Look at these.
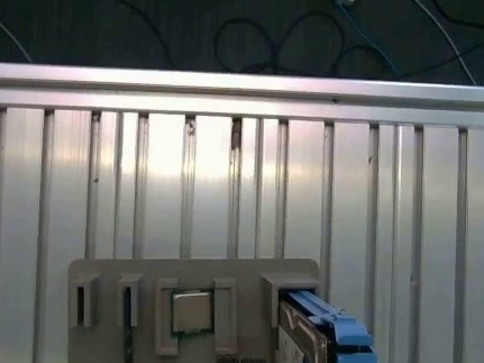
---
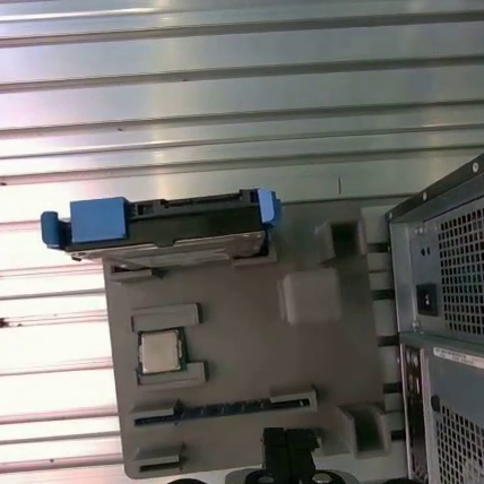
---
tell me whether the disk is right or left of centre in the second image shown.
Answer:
left
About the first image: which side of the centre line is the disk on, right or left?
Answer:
right
